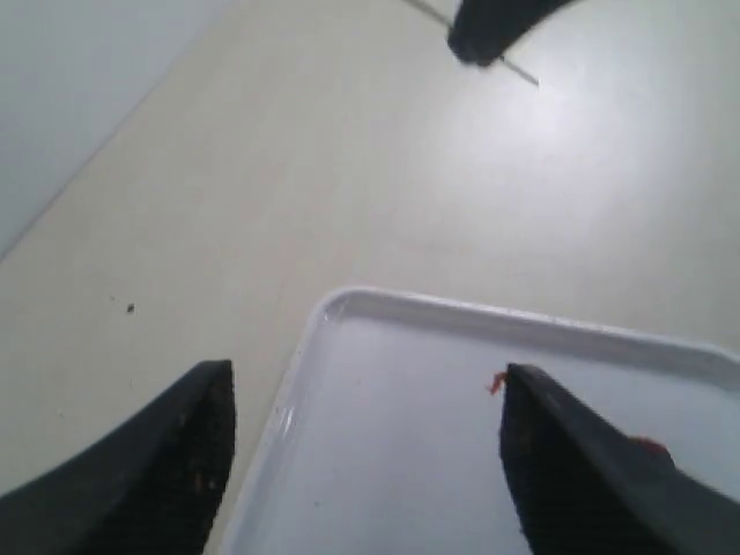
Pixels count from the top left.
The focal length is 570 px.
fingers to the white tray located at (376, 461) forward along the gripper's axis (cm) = 13.6
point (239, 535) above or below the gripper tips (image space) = below
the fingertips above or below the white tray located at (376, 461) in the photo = above
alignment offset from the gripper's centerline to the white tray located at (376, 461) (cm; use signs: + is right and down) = +0.3, +13.2
